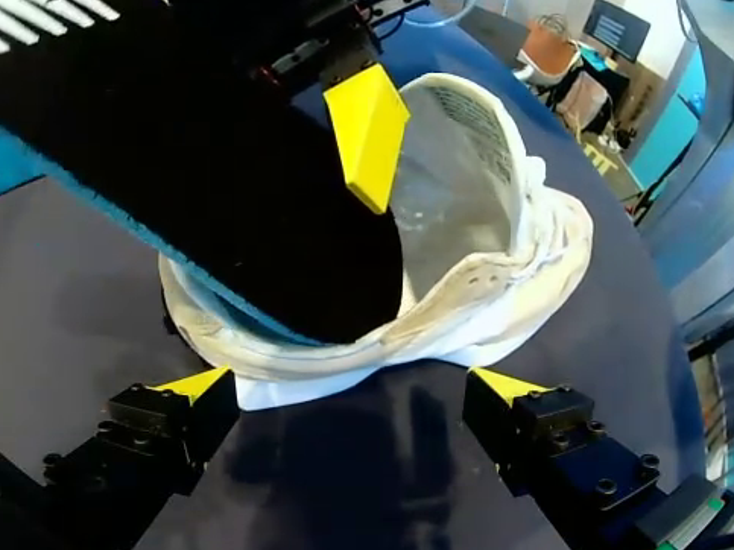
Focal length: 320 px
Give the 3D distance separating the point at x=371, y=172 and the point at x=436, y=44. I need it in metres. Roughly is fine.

Around 0.57 m, point to point.

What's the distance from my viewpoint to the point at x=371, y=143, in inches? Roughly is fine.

Maybe 3 in.

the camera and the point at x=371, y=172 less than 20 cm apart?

yes

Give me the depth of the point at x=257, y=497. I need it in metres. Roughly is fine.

The camera is 0.15 m from the point at x=257, y=497.

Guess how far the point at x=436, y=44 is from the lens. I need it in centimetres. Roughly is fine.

47 cm, roughly.

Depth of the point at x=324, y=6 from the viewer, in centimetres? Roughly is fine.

Roughly 10 cm.

